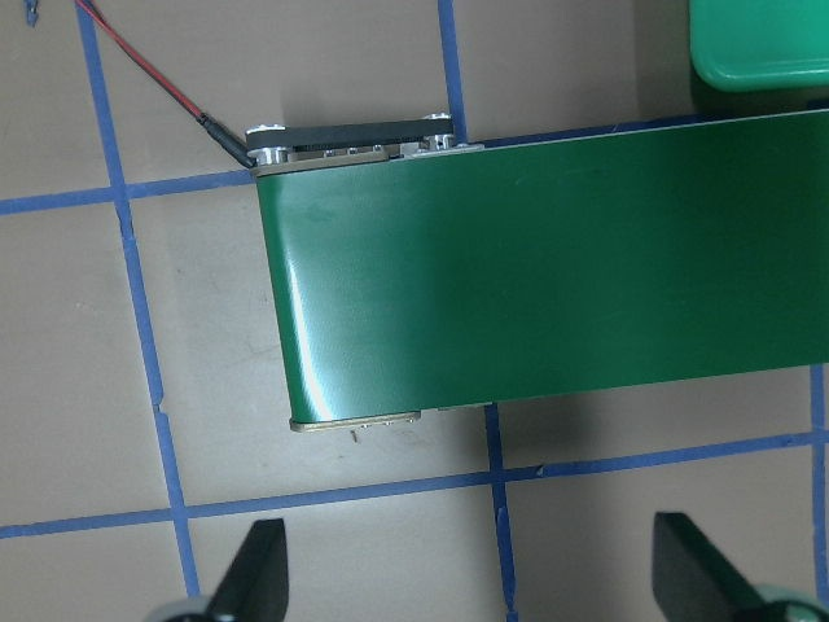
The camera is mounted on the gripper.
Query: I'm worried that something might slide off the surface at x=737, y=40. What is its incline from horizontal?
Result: 7°
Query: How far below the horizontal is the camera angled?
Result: 82°
